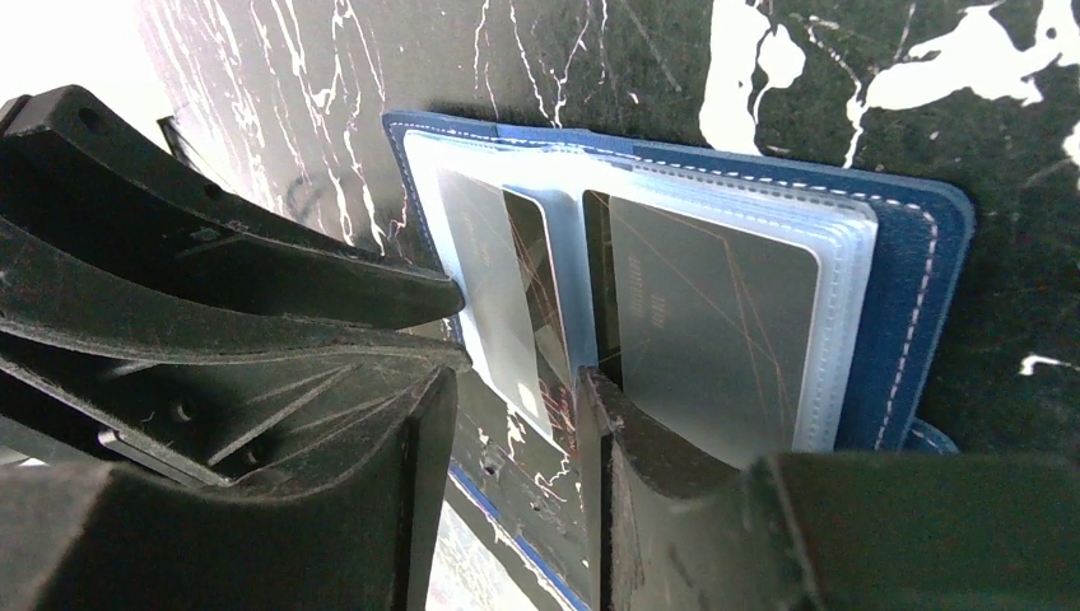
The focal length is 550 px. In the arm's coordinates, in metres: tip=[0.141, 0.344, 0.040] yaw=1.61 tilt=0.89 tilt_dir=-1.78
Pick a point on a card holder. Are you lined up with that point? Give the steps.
Card holder: pixel (788, 190)
Where the gripper would land if lowered vertically: (547, 355)
Offset right in the picture ~ 0.048 m
Offset up in the picture ~ 0.066 m
Picture right, in the arm's axes = (cos(yaw), sin(yaw)) = (cos(1.61), sin(1.61)) = (-0.039, 0.999)
Picture up, in the arm's axes = (-sin(yaw), cos(yaw)) = (-0.999, -0.039)
Move = offset right * picture right + offset up * picture up = 0.048 * (-0.039, 0.999) + 0.066 * (-0.999, -0.039) = (-0.068, 0.045) m
Target = tip + move = (0.141, 0.344) + (-0.068, 0.045) = (0.073, 0.389) m
Distance to move = sqrt((-0.068)**2 + 0.045**2) = 0.082 m
Lined up (within 0.02 m)? 0.082 >= 0.02, so no
